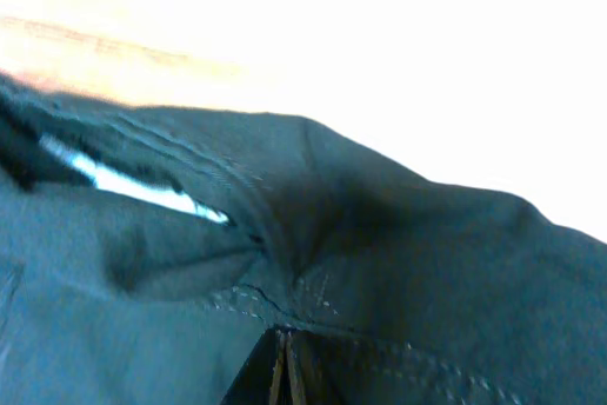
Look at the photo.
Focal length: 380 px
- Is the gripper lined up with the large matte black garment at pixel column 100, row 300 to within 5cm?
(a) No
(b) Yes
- (a) No
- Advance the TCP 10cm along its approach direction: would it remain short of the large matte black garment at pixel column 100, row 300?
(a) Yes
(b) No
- (b) No
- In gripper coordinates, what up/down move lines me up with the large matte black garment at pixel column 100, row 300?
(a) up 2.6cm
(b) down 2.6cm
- (b) down 2.6cm
